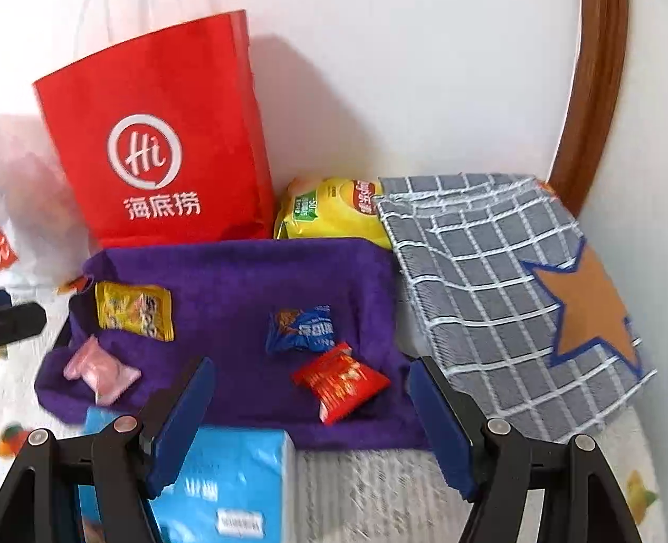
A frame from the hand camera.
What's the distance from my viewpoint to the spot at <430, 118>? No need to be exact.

about 38 cm

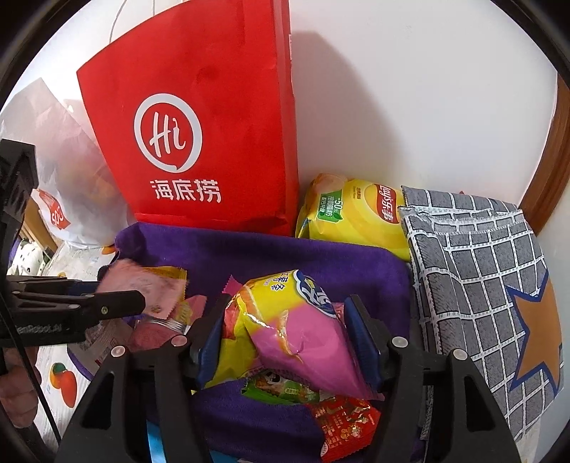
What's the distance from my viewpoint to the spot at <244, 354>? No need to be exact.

about 9 cm

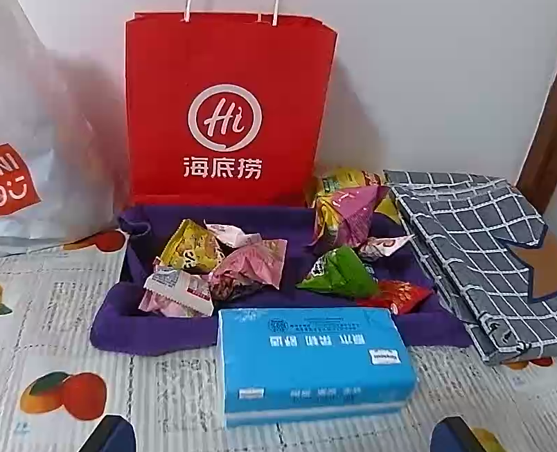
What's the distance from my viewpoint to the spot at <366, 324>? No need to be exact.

about 35 cm

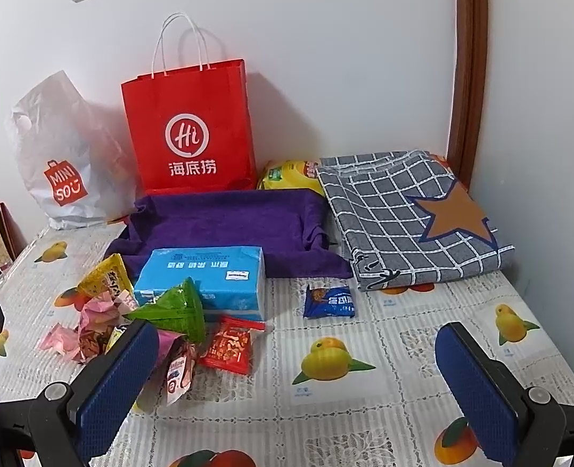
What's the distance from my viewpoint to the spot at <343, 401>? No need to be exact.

about 29 cm

